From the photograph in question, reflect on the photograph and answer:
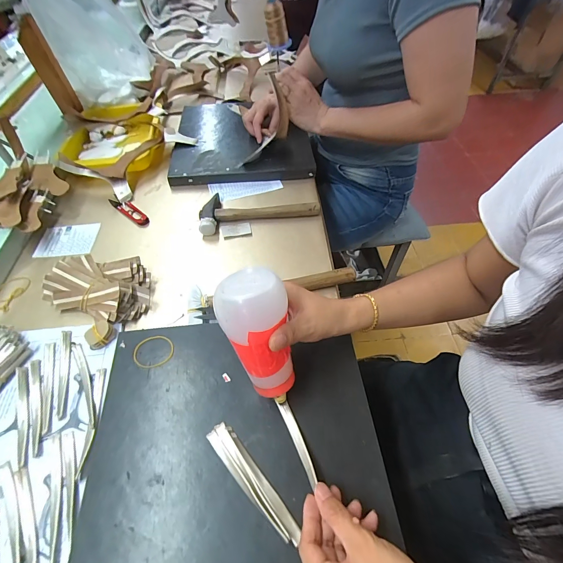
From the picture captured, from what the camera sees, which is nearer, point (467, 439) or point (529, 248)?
point (529, 248)

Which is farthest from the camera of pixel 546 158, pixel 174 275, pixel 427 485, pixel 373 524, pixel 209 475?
pixel 174 275

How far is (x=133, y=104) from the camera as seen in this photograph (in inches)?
29.98

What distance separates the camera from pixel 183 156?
0.647 metres

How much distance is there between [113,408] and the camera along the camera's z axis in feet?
1.150

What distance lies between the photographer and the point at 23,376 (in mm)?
391

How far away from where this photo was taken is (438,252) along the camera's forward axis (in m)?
1.454

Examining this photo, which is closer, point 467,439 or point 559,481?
point 559,481

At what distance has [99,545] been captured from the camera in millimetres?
281

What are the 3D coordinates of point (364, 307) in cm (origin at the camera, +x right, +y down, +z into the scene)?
(9.5, 3.0, 34.9)

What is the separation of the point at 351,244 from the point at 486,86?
7.526 ft

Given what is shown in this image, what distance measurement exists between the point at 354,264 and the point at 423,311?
82.9cm

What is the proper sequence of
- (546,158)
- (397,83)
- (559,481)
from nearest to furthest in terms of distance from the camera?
(559,481) < (546,158) < (397,83)

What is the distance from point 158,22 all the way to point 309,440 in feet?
4.977

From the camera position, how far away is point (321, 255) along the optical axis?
0.509 m

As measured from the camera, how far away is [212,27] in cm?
115.8

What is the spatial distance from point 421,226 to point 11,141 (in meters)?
0.902

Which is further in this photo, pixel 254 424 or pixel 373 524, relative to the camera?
pixel 254 424

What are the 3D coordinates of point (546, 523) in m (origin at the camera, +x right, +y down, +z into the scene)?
(0.163, 0.148, 0.187)

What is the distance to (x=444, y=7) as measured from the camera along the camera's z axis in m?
0.412

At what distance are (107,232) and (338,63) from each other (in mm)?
529

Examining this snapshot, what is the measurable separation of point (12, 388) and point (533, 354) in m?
0.542

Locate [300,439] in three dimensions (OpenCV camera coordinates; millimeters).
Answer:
(20, 166, 321)
